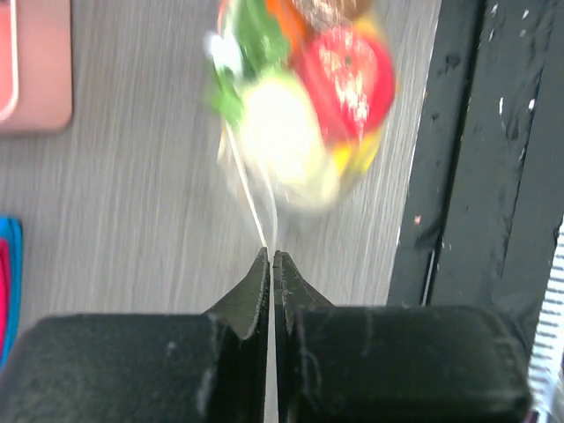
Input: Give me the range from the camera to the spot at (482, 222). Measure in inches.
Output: 13.3 inches
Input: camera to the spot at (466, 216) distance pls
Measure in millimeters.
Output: 340 millimeters
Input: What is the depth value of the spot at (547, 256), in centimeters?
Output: 32.7 centimeters
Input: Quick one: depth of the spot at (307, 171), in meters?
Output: 0.201 meters
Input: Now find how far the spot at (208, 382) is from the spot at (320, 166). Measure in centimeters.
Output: 18.3 centimeters
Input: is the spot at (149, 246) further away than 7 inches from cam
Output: yes
